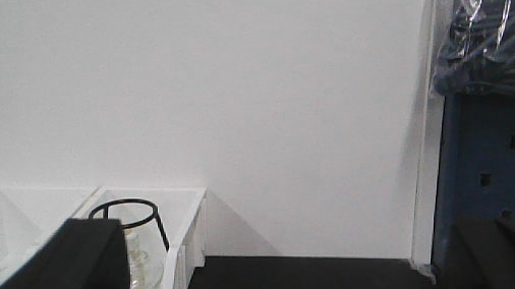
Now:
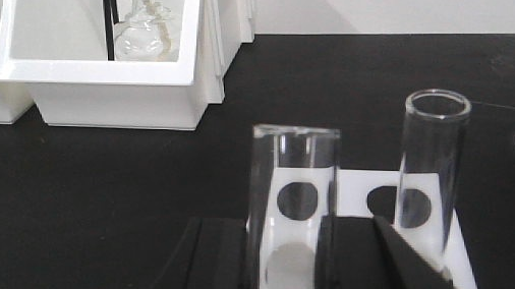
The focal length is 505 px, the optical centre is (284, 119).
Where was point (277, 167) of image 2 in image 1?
out of view
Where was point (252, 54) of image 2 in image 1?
[203, 276]
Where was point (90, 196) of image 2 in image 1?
out of view
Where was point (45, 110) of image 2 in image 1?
out of view
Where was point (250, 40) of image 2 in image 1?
[202, 264]
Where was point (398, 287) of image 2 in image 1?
on the gripper
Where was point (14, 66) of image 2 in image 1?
out of view
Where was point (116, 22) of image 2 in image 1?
hidden
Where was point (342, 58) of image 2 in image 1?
[270, 281]
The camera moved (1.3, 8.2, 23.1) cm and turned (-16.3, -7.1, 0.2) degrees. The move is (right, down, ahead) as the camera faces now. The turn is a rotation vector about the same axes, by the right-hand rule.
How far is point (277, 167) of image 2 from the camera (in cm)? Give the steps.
In image 1: out of view, so can't triangulate
Estimated depth ≈ 10.6 cm
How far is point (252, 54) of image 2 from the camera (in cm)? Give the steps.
In image 1: (203, 276)
Lens distortion: small
Without the rotation = (203, 276) rotated by (16.3, 7.1, -0.2) degrees = (269, 127)
Disparity in y = 127 - 54 = 73 px
Pixels from centre = 127 - 119 = 8 px
Depth = (focal length * move down - pixels from centre * move ahead) / disparity = (505 * 8.2 - 8 * 23.1) / 73 = (4141 - 184.8) / 73 = 3956.2 / 73 = 54.2 cm
